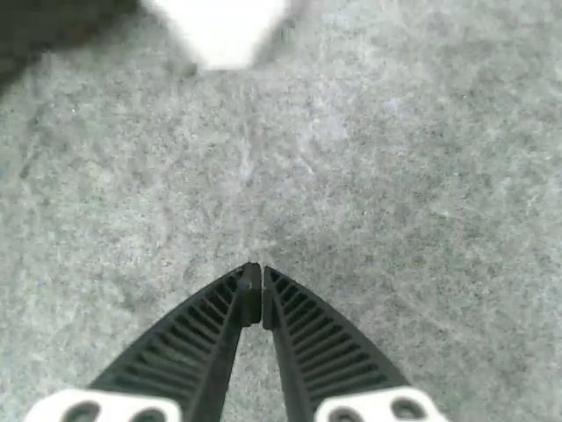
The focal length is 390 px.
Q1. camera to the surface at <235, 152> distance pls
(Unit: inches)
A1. About 5.6 in

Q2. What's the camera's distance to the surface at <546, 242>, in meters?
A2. About 0.136 m

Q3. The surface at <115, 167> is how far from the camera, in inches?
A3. About 5.7 in

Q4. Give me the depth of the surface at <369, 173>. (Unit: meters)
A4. About 0.140 m

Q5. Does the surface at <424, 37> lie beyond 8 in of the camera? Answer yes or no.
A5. No

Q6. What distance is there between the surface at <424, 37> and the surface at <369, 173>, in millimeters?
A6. About 54 mm

